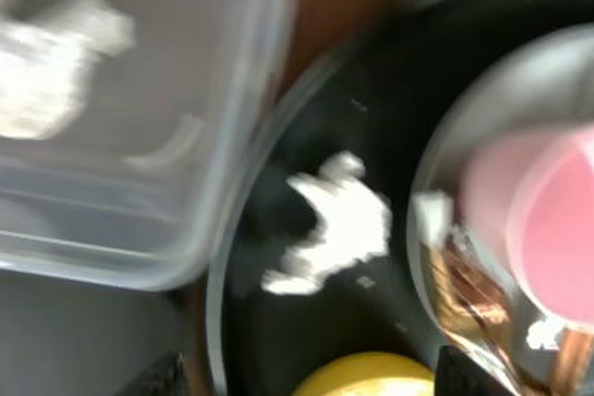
Suppose two grippers wait at opposite side edges of the image. Which one, right or left, has the longer reach to the pink cup?

left

Would the pink cup be cut away before the middle if you cropped the photo bit by bit from its right side?

yes

